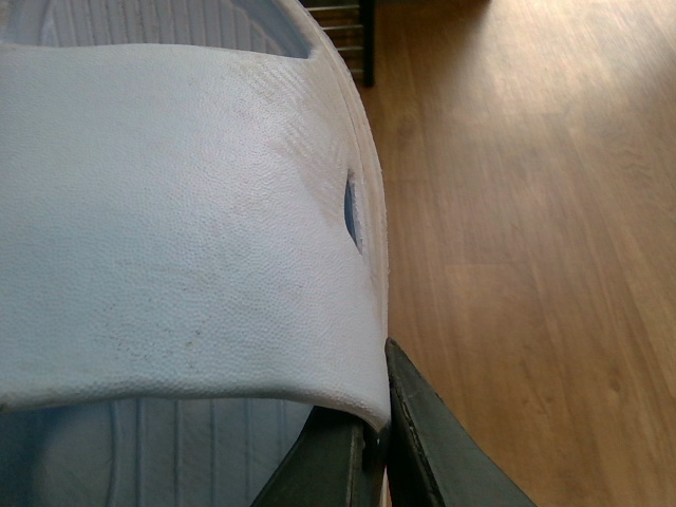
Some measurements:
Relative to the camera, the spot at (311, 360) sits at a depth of 6 centimeters.
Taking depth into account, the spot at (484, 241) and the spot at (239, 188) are 55 centimeters apart.
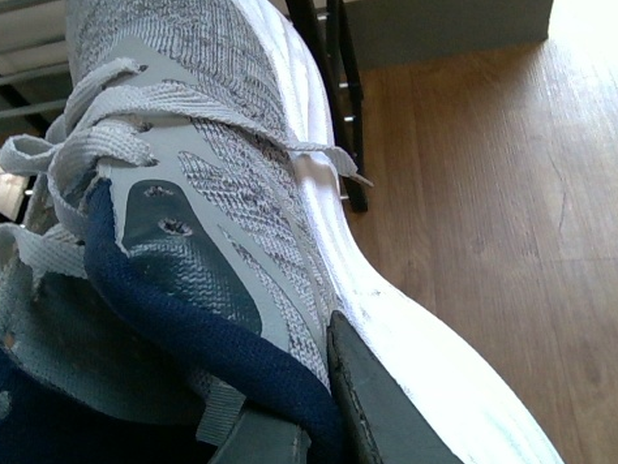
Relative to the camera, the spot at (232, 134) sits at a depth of 12 centimeters.
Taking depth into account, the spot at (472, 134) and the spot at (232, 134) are 57 centimeters apart.
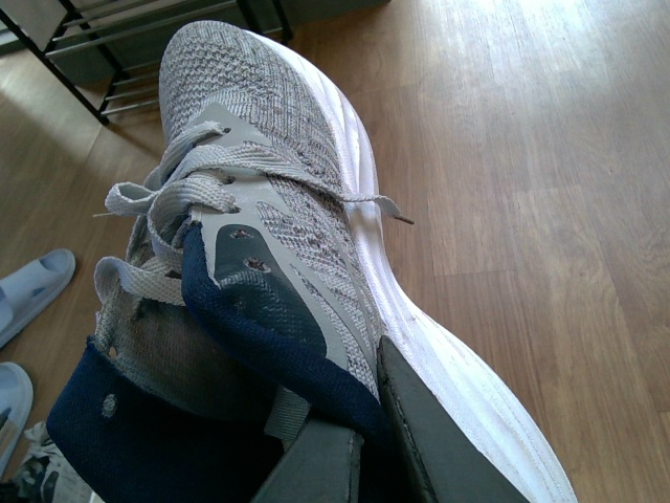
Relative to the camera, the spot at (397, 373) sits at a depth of 8 centimeters.
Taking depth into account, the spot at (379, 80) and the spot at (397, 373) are 87 centimeters apart.
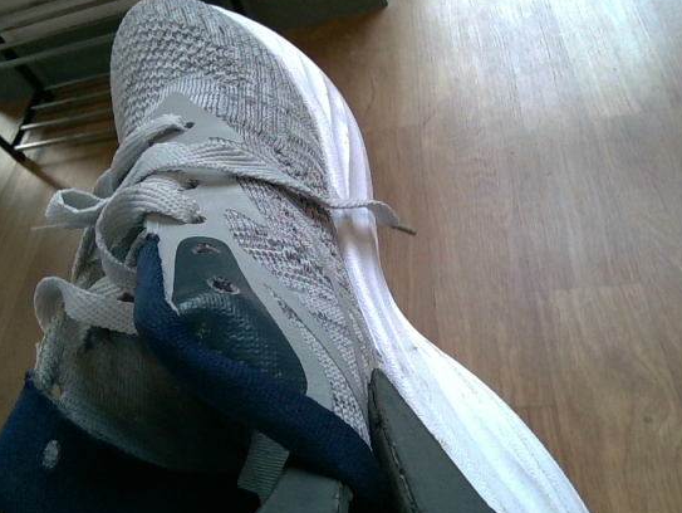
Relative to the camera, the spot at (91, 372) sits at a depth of 11 centimeters.
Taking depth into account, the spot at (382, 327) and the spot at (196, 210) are 6 centimeters apart.
